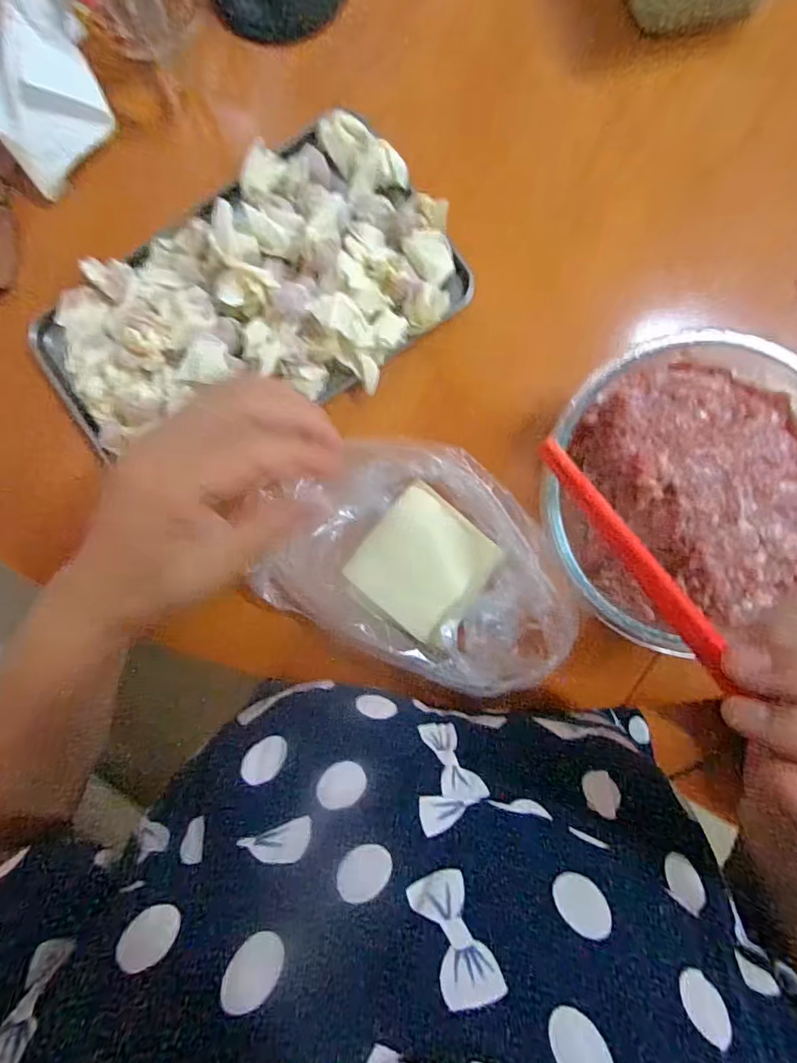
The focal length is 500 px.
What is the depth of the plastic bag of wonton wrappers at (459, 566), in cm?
31.2
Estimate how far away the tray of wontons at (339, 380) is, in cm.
31.6
